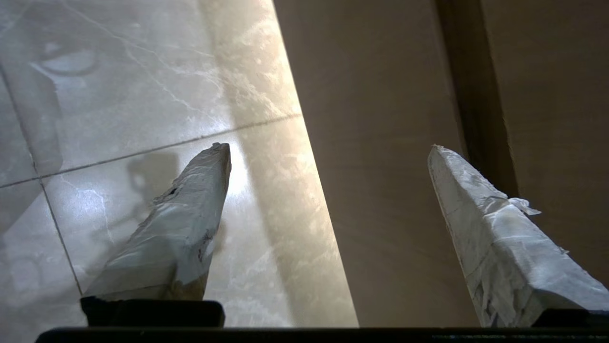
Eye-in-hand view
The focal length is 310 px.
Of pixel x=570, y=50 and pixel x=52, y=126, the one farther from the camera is pixel x=52, y=126.
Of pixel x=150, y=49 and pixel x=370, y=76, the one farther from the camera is pixel x=150, y=49.
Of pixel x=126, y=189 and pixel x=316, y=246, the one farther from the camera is pixel x=316, y=246.
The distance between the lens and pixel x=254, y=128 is 59.9 cm.
